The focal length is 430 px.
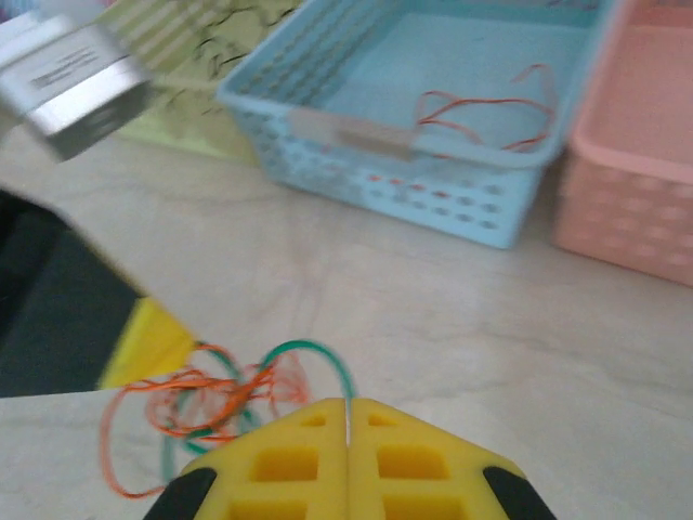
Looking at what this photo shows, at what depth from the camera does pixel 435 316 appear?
248 millimetres

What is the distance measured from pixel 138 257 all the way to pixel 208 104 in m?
0.12

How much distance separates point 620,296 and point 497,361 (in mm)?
81

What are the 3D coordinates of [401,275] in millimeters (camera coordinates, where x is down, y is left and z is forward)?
(9, -38, 268)

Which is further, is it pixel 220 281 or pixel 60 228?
pixel 220 281

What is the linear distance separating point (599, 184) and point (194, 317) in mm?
242

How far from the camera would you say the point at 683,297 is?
0.750 ft

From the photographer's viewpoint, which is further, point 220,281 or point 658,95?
point 658,95

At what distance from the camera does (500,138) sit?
318mm

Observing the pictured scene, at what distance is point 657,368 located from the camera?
21.0cm

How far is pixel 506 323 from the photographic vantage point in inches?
9.37

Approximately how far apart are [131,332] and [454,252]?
0.632 feet

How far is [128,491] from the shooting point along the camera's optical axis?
0.22 m

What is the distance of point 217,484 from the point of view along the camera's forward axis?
59mm

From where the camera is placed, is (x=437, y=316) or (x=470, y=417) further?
(x=437, y=316)

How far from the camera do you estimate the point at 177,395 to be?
0.24m

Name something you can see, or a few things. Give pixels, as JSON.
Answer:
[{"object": "red-orange wire", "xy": [478, 102]}]

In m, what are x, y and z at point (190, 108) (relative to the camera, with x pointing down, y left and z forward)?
(-0.115, 0.114, 0.318)
